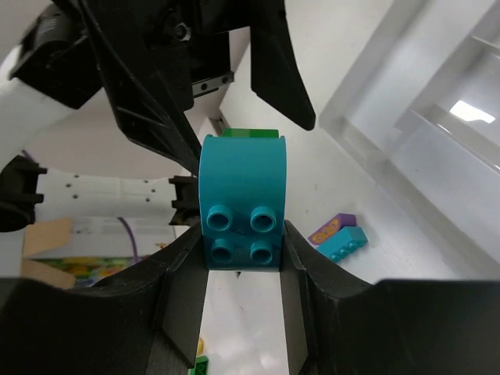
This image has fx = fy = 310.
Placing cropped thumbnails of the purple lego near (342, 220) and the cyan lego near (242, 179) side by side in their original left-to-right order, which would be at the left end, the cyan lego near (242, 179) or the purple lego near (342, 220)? The cyan lego.
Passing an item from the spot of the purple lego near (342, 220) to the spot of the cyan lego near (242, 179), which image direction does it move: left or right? Left.
